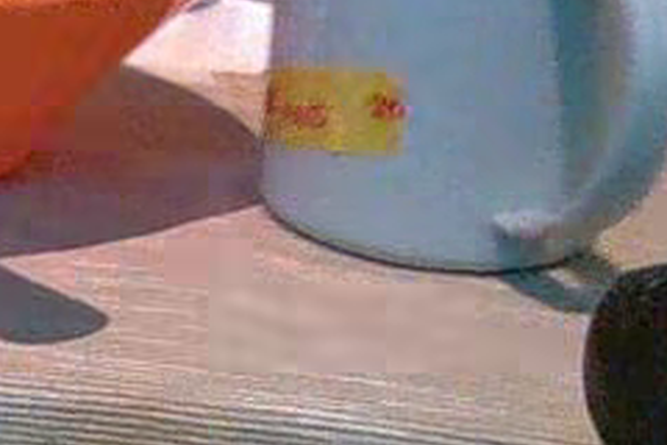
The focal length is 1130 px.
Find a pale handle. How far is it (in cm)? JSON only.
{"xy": [648, 1], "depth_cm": 18.3}
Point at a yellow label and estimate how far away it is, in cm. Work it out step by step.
Position in the image: (348, 112)
Opposite edges: (334, 68), (334, 151)
Apparent size = 151 - 68 = 83 px
True size ≈ 1.7 cm
Distance = focal length · true size / apparent size = 1130 · 1.7 / 83 = 23.1 cm
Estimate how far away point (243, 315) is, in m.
0.203
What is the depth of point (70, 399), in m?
0.174
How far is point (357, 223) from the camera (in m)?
0.229
